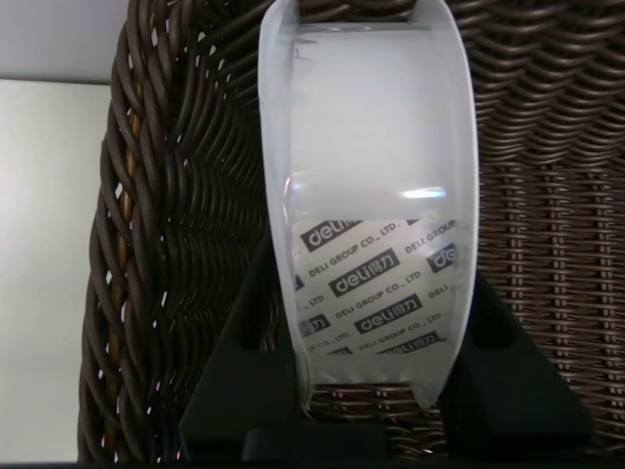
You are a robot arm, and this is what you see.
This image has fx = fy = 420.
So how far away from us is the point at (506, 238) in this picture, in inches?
7.8
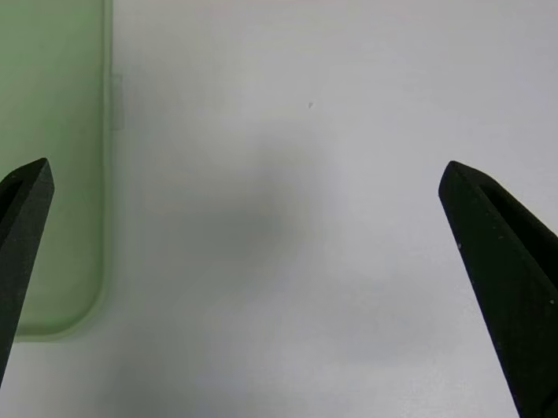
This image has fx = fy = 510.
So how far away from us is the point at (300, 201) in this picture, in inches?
10.4
